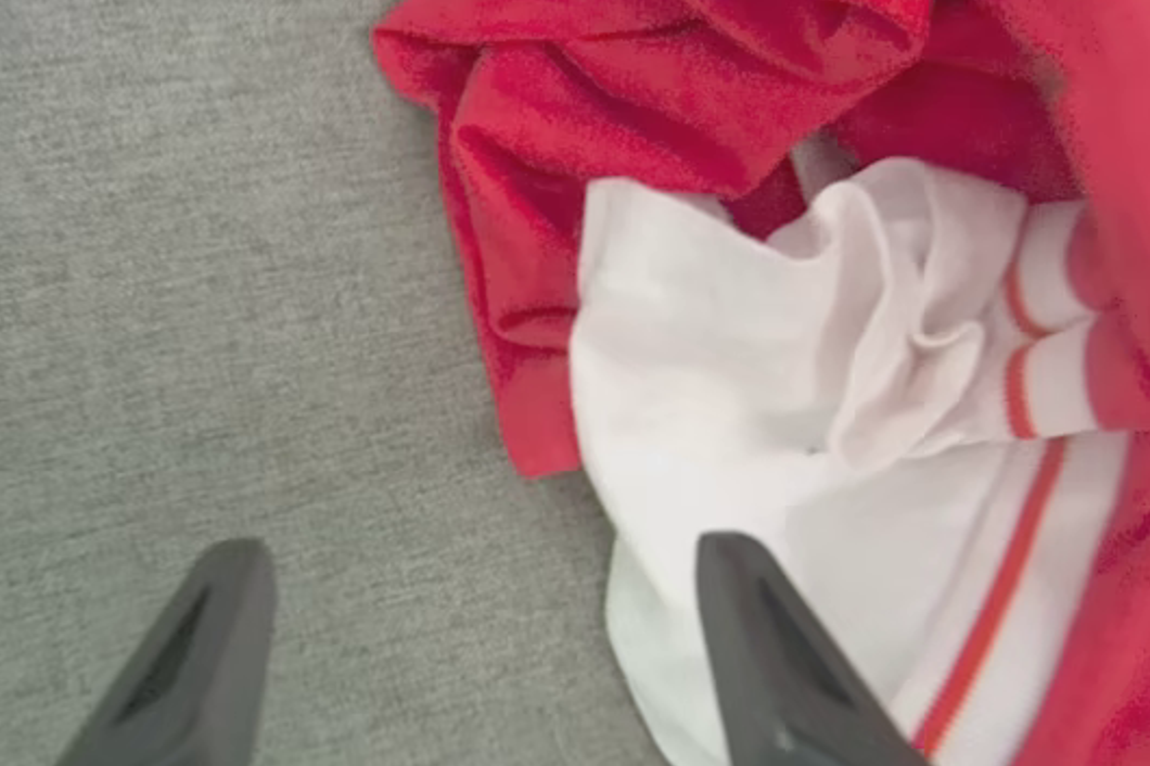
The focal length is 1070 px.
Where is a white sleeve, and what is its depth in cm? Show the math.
Position in the image: (769, 374)
Opposite edges: (618, 539), (1124, 460)
Size in pixels = sqrt((1124 - 618)**2 + (539 - 460)**2) = 512 px
Physical size ~ 8.0 cm
Depth = focal length * physical size / size in pixels = 1070 * 8.0 / 512 = 16.7 cm
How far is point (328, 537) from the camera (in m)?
0.171
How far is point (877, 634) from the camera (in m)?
0.159
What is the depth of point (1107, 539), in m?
0.163
